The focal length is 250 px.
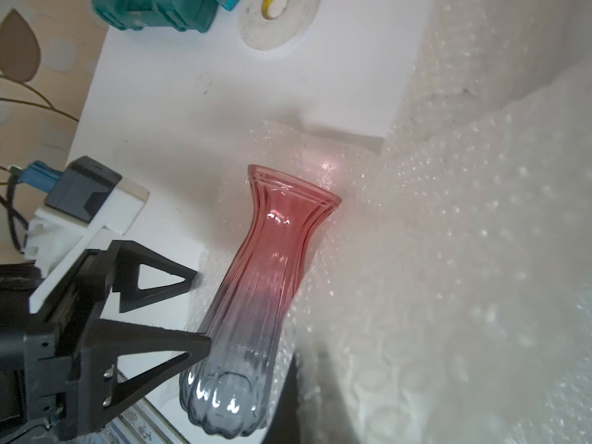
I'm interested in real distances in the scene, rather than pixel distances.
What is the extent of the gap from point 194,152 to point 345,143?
230 millimetres

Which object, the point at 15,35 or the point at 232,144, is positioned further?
the point at 15,35

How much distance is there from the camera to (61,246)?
0.563 feet

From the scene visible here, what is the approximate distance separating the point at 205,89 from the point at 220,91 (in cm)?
3.1

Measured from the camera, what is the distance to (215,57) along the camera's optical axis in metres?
0.377

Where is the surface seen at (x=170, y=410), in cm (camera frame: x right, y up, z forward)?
(-17.5, -24.5, 35.6)

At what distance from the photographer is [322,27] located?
31.0 cm

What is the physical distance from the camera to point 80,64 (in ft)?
1.813

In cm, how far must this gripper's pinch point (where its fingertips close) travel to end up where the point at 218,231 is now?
27.4

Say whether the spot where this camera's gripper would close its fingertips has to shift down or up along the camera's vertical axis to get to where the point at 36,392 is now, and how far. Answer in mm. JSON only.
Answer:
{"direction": "down", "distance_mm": 44}

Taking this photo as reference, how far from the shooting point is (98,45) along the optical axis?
565 millimetres

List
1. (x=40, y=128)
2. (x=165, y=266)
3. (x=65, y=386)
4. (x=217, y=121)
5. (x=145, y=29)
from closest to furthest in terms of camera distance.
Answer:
(x=65, y=386) → (x=165, y=266) → (x=217, y=121) → (x=145, y=29) → (x=40, y=128)

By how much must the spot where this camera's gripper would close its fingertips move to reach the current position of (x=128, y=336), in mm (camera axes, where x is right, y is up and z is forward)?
(-121, -25, 84)

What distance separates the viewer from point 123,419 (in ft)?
1.284

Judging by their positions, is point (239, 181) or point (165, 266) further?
point (239, 181)

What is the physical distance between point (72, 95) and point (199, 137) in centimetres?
41.6

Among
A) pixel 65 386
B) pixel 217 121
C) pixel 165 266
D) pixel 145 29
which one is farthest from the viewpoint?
pixel 145 29

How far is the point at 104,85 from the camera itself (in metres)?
0.487

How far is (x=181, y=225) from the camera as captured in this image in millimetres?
373

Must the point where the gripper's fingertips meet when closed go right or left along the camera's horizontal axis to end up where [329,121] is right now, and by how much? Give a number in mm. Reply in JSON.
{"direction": "right", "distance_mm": 36}

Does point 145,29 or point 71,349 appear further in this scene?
point 145,29

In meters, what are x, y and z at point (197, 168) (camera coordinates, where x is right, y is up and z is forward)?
(-0.145, 0.073, 0.371)

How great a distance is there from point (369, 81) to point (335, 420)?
11.83 inches

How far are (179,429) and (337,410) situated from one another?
389mm

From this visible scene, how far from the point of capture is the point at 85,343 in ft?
0.533

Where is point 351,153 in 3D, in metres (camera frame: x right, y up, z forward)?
(0.063, 0.072, 0.277)

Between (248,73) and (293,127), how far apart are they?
0.112 meters
